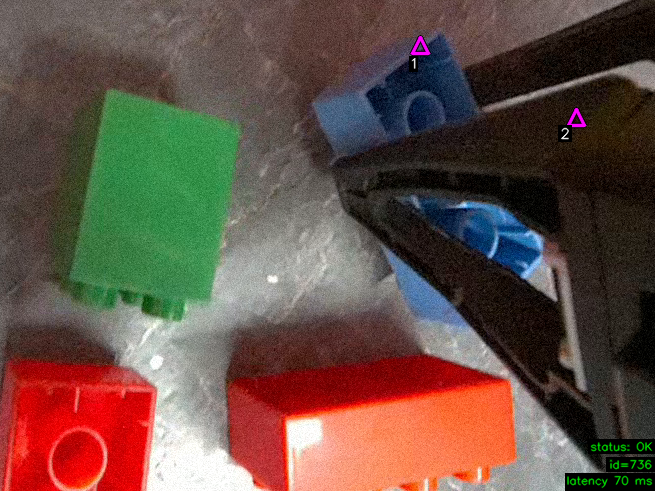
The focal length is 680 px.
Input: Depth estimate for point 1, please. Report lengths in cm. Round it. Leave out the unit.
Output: 17
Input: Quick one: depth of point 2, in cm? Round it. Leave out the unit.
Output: 13
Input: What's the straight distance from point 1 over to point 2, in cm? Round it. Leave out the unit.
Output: 5
